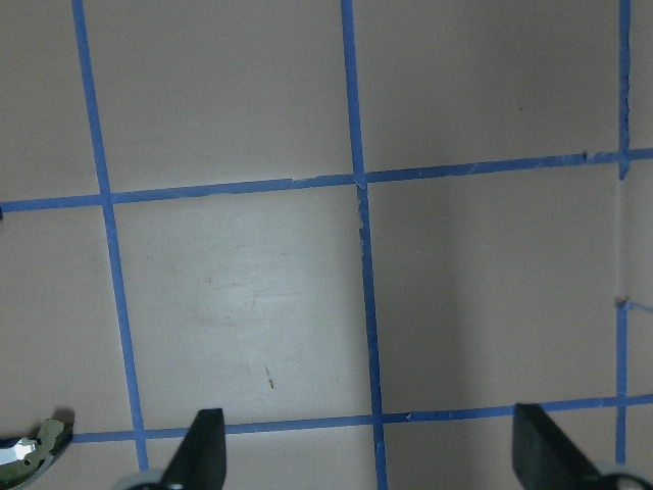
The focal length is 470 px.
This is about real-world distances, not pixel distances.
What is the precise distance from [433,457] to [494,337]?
0.457 feet

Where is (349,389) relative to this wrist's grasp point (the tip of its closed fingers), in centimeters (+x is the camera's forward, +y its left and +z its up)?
(31.1, -0.8, -8.5)

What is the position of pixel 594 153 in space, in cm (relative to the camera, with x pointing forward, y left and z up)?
(43.5, -24.4, 8.6)

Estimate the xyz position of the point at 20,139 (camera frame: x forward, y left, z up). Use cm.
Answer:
(44.1, 28.9, 10.1)

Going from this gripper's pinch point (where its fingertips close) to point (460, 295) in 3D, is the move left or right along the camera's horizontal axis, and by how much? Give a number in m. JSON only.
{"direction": "right", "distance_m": 0.114}

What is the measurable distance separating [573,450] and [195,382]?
41.5 cm

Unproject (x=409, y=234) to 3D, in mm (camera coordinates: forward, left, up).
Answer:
(448, -76, 12)

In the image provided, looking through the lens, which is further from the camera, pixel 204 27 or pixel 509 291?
pixel 509 291

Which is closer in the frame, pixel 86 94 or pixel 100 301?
pixel 86 94

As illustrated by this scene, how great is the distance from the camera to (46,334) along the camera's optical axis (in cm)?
46.8

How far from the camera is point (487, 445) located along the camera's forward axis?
47.8 cm

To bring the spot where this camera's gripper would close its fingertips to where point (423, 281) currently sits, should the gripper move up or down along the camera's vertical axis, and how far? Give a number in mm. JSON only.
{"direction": "up", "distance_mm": 24}

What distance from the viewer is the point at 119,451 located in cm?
48.5

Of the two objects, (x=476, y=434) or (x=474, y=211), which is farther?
(x=476, y=434)

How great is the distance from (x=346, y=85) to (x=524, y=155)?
176mm

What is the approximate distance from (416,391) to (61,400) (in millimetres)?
358

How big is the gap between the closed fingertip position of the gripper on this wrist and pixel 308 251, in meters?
0.299

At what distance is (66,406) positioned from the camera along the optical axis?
1.571 feet

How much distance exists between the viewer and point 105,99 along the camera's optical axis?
17.13 inches

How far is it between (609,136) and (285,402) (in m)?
0.398

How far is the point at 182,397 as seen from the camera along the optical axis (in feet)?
1.561

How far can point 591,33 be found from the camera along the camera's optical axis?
42.0 centimetres

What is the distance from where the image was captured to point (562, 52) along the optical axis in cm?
42.2

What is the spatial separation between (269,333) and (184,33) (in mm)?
289

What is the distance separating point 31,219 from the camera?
452 millimetres
